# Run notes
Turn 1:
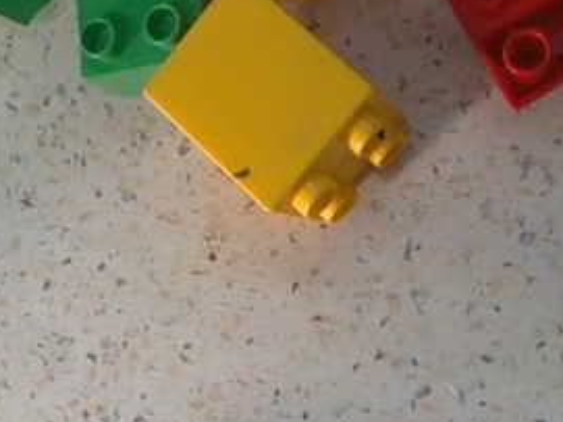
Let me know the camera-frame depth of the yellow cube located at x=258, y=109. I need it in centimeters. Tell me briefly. About 16.1 cm.
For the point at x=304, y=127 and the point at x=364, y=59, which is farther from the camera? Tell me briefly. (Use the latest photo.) Farther: the point at x=364, y=59
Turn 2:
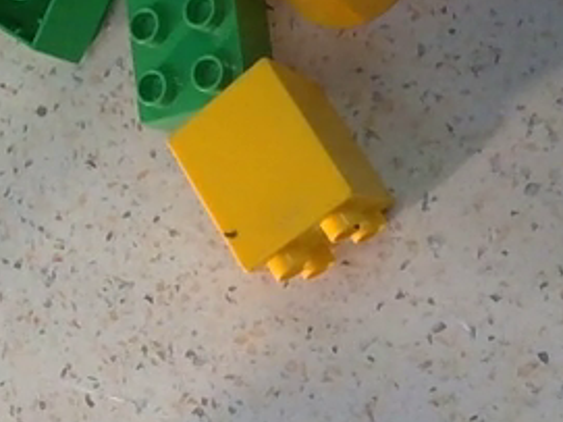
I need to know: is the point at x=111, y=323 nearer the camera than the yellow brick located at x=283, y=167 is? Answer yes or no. no
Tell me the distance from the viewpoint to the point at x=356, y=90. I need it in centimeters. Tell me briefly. Roughly 21.0 cm from the viewpoint.
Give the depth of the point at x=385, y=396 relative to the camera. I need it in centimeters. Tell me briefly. 20.2 cm or so.
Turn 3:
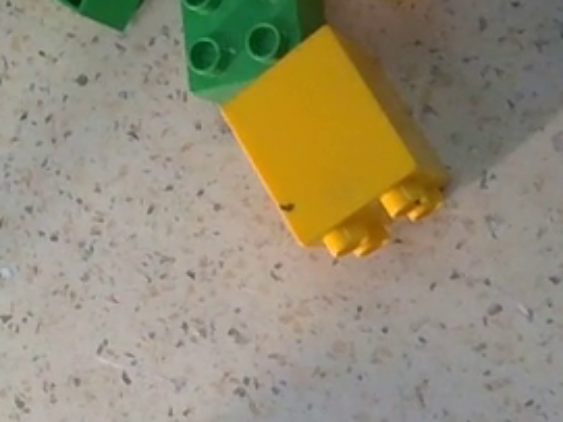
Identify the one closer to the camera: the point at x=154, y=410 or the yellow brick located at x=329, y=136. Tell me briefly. Going with the yellow brick located at x=329, y=136.
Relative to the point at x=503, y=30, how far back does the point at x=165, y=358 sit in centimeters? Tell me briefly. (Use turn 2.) Just about 3.5 cm.
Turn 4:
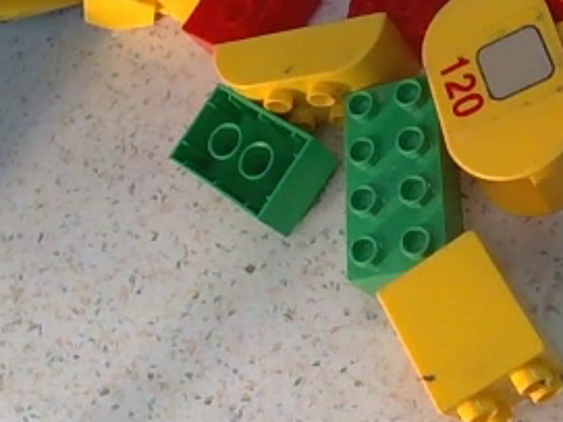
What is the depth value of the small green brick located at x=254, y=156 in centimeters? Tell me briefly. Roughly 27.3 cm from the viewpoint.
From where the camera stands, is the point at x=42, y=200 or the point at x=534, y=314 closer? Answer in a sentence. It's the point at x=534, y=314.
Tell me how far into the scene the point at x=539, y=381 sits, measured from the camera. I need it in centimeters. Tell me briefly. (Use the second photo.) About 18.7 cm.
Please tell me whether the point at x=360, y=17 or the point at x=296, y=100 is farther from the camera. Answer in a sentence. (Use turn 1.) That's the point at x=360, y=17.
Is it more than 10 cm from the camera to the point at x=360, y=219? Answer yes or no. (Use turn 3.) yes
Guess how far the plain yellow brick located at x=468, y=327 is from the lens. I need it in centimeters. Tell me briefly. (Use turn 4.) Looks like 20.3 cm.
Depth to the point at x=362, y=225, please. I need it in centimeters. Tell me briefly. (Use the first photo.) 18.4 cm from the camera.
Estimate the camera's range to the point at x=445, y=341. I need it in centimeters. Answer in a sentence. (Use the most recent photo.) I'd estimate 20.5 cm.
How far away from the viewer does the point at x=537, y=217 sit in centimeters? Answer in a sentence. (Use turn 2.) That's 18.9 cm.
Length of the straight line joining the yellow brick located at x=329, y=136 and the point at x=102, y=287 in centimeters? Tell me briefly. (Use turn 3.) Around 9.4 cm, point to point.
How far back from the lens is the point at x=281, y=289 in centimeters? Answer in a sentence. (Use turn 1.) Its depth is about 18.9 cm.
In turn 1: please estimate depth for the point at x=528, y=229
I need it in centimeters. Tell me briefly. 17.1 cm or so.
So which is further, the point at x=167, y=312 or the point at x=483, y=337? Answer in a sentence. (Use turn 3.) The point at x=167, y=312 is the farther one.
